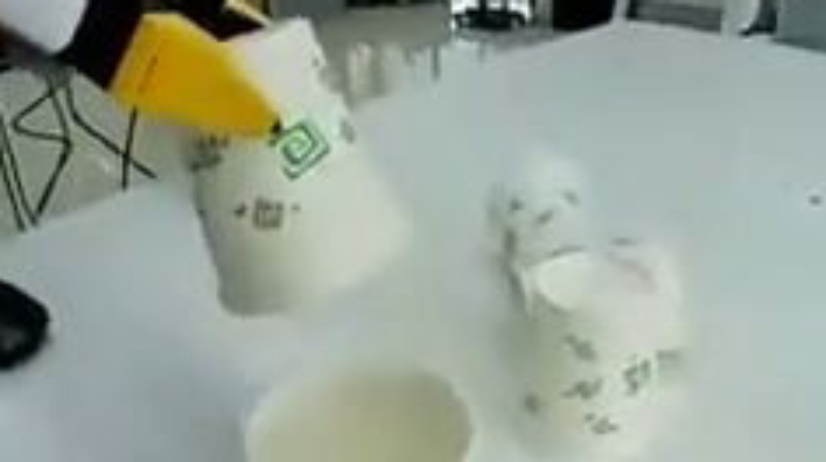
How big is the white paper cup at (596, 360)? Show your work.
Actual size ≈ 9.5 cm
Edges: (596, 250), (596, 453)
Size in the image = 453 − 250 = 203 px
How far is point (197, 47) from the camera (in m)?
0.194
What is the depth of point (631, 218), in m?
0.569
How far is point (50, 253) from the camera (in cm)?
53.0
